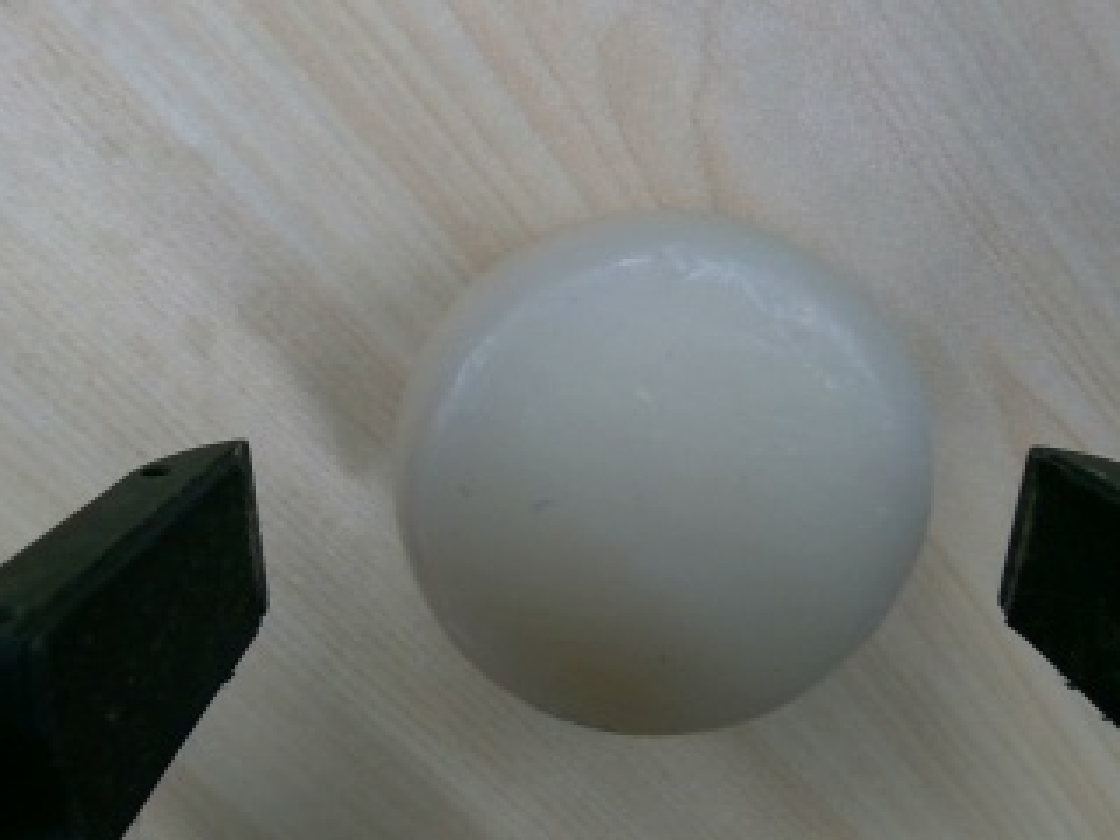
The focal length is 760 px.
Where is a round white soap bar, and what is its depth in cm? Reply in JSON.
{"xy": [663, 439], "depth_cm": 8.0}
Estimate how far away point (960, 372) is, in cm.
12.2
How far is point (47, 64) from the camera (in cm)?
10.7
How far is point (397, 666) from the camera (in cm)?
13.3
